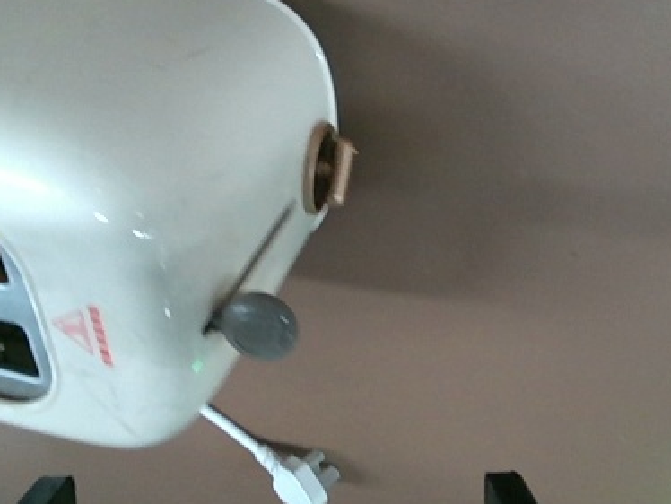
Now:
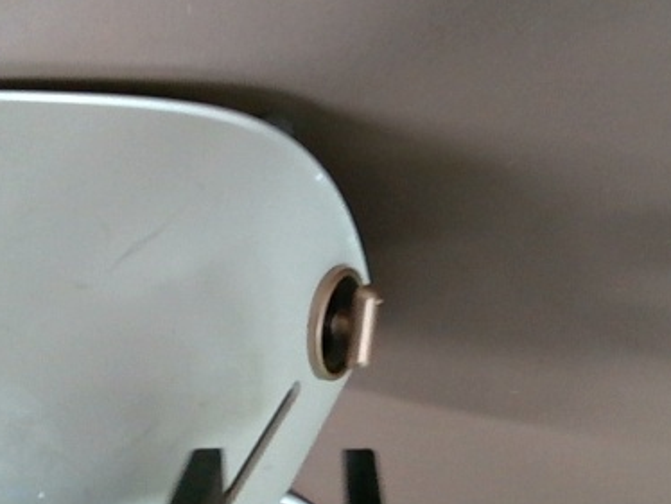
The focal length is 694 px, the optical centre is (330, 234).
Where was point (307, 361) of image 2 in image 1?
[301, 189]
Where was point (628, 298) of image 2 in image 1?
[530, 169]
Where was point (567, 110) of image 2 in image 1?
[507, 9]
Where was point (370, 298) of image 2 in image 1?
[348, 147]
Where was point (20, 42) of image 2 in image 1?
out of view
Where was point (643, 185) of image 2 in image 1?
[552, 73]
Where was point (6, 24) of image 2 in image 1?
out of view
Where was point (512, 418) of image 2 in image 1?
[424, 290]
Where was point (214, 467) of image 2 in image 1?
on the gripper
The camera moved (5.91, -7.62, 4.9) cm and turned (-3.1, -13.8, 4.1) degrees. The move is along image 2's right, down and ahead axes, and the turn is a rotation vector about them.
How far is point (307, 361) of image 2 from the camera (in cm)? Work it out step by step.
In image 1: (301, 189)
Lens distortion: small
Corrected for the turn = (301, 189) rotated by (3.1, 13.8, -4.1) degrees = (466, 146)
Shift in y = 146 - 361 = -215 px
Pixels from centre = 146 - 234 = -88 px
Depth = (focal length · move down - pixels from centre · move ahead) / shift = (694 · (-7.62) - (-88) · 4.9) / (-215) = (-5288.28 - (-431.2)) / (-215) = -4857.08 / (-215) = 22.6 cm
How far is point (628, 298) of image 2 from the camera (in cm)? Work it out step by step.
In image 1: (530, 169)
Lens distortion: small
Corrected for the turn = (530, 169) rotated by (3.1, 13.8, -4.1) degrees = (723, 99)
Shift in y = 99 - 298 = -199 px
Pixels from centre = 99 - 234 = -135 px
Depth = (focal length · move down - pixels from centre · move ahead) / shift = (694 · (-7.62) - (-135) · 4.9) / (-199) = (-5288.28 - (-661.5)) / (-199) = -4626.78 / (-199) = 23.3 cm
